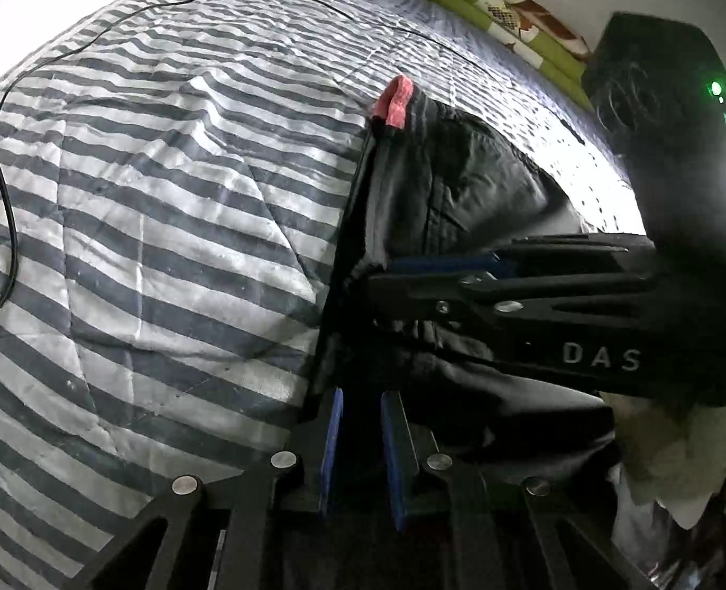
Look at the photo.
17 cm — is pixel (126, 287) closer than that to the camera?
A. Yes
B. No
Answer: A. Yes
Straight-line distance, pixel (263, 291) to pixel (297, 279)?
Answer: 1.5 cm
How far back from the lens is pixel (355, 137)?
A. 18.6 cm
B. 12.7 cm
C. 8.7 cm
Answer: A. 18.6 cm
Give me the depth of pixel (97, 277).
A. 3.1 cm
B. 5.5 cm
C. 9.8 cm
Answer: C. 9.8 cm
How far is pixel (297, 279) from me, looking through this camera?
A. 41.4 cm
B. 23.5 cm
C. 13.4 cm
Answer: C. 13.4 cm
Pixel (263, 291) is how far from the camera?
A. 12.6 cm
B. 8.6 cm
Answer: A. 12.6 cm
